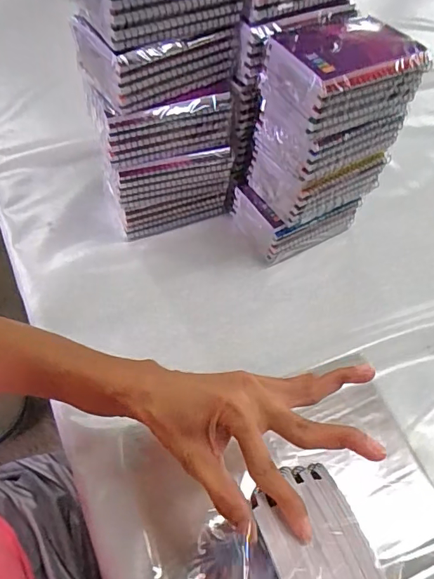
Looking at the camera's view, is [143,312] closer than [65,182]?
Yes

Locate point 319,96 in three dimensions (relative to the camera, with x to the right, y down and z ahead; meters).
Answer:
(0.089, -0.167, 0.392)

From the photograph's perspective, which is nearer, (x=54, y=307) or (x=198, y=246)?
(x=54, y=307)

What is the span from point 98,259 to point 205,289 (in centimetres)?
13.7

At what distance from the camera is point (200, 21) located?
414 millimetres

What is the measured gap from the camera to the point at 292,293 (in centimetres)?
53.9

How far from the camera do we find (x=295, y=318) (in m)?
0.516

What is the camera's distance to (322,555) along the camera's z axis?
0.869ft

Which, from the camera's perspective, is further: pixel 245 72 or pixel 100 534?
pixel 245 72

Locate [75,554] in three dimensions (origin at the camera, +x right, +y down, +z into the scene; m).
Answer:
(-0.153, 0.286, 0.489)

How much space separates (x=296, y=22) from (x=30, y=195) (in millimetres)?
389

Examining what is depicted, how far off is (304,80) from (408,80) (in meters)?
0.114

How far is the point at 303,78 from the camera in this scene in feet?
1.308

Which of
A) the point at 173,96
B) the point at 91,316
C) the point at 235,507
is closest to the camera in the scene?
the point at 235,507

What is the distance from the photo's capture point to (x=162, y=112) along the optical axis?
45.4 centimetres

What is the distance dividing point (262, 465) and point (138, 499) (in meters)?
0.171

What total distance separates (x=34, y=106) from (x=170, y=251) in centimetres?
43.5

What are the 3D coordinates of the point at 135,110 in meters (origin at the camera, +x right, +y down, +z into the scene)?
(-0.079, -0.174, 0.438)

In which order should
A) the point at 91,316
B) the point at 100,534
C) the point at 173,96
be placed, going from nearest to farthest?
the point at 100,534 → the point at 173,96 → the point at 91,316

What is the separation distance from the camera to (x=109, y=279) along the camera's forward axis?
1.749 ft

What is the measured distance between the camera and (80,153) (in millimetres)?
662

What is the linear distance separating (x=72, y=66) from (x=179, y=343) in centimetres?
79.8

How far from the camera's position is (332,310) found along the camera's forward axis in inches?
20.64
